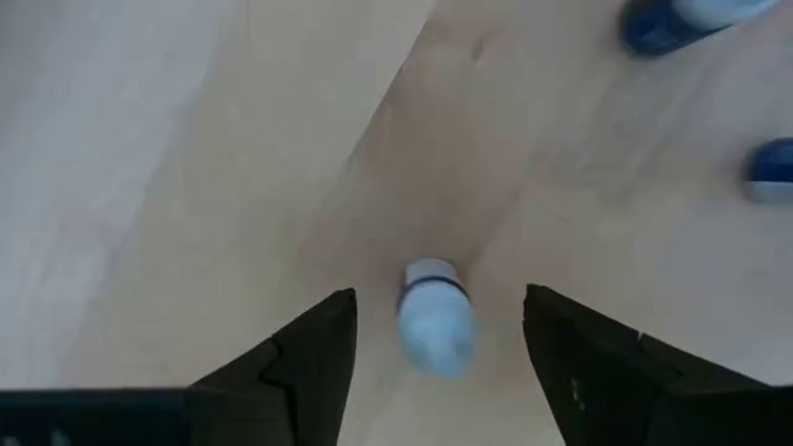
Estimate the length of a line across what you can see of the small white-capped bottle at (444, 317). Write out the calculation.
Physical size ~ 1.7 cm
Edge pixels: (398, 317), (475, 317)
Apparent size = 475 - 398 = 77 px
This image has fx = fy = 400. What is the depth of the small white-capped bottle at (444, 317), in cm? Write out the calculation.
Distance = focal length * physical size / apparent size = 400 * 1.7 / 77 = 8.8 cm
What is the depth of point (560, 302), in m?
0.09
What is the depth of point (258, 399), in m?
0.05
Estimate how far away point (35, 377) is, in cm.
12.6
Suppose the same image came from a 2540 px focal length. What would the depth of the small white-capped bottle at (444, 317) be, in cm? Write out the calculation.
Distance = focal length * physical size / apparent size = 2540 * 1.7 / 77 = 56.1 cm
